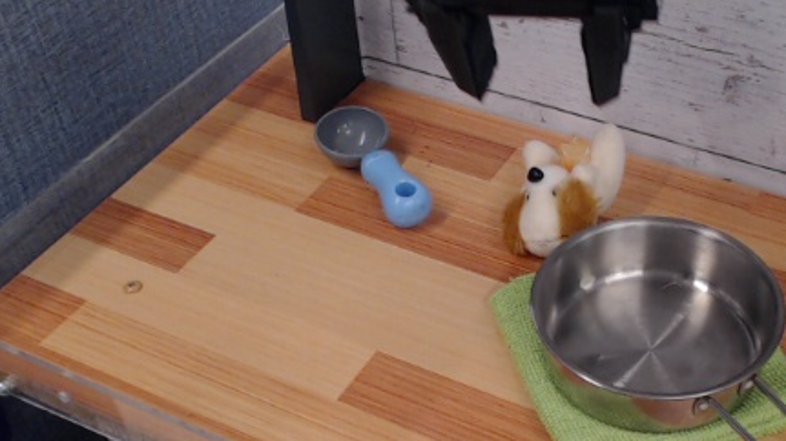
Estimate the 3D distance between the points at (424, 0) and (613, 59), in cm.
7.6
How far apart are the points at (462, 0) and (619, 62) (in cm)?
6.5
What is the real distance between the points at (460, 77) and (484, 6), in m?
0.04
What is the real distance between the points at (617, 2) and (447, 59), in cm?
7.7
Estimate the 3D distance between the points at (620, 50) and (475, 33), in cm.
6.5
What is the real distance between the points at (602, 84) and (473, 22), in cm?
6.0
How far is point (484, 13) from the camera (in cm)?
43.1
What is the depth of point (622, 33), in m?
0.41
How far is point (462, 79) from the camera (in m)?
0.45
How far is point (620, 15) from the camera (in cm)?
40.7
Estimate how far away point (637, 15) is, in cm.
41.2
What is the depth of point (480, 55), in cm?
45.6
